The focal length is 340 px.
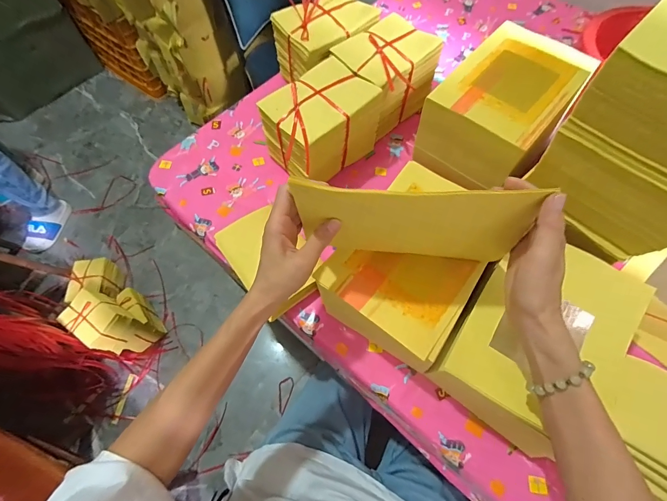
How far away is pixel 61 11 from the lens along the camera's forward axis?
1.431 metres

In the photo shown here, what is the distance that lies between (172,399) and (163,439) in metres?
0.034

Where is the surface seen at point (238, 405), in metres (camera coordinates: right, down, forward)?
(-0.314, 0.512, 1.136)

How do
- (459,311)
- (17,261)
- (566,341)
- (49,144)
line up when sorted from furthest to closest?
(49,144), (17,261), (459,311), (566,341)

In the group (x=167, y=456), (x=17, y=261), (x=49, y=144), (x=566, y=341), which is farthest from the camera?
(x=49, y=144)

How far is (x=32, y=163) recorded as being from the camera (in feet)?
5.050

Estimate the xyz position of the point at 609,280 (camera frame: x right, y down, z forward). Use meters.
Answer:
(0.346, 0.038, 0.431)

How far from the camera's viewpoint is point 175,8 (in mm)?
1103

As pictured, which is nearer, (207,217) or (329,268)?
(329,268)

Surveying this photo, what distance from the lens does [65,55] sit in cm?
153.0

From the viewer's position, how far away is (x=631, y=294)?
410 mm

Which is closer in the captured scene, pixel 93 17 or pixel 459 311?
pixel 459 311

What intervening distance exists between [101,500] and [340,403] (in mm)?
416

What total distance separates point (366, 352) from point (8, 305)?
1045 millimetres

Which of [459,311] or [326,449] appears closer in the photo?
[459,311]

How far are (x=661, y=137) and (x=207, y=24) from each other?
135.1 cm

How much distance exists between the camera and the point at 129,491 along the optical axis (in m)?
0.286

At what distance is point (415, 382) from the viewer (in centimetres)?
46.7

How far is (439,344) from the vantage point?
38.5 cm

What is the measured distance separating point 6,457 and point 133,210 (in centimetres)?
92.5

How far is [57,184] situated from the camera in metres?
1.493

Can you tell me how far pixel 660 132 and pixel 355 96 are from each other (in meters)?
0.364

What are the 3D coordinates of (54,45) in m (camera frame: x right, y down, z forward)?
(-1.188, -0.874, 1.465)
